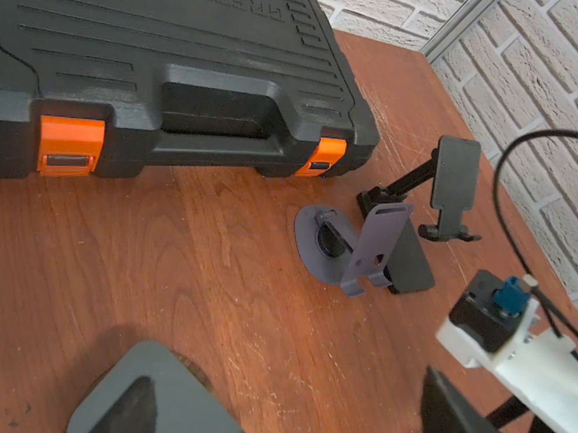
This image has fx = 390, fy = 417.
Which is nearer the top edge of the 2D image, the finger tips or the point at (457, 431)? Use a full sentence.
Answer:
The finger tips are nearer the top of the 2D image than the point at (457, 431).
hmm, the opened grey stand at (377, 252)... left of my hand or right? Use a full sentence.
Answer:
In this image, the opened grey stand at (377, 252) sits on the gripper's right.
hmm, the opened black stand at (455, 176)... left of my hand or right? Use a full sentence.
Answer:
In this image, the opened black stand at (455, 176) sits on the gripper's right.
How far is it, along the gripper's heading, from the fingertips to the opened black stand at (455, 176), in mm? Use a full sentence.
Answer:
Measured along the approach axis, the fingertips are short of the opened black stand at (455, 176) by 278 mm.
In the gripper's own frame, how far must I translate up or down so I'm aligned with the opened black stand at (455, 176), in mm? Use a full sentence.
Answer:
The gripper's vertical error to the opened black stand at (455, 176), expressed in its own frame, is 96 mm down.
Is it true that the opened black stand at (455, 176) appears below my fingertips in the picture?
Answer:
No.
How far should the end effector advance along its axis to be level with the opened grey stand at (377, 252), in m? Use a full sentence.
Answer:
Along the gripper's pointing direction, the opened grey stand at (377, 252) lies ahead of the fingertips by 0.223 m.
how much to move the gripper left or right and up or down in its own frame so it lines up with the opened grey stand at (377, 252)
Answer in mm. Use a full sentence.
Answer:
To line the gripper up with the opened grey stand at (377, 252) in its own frame, it should move 78 mm right and 140 mm down.
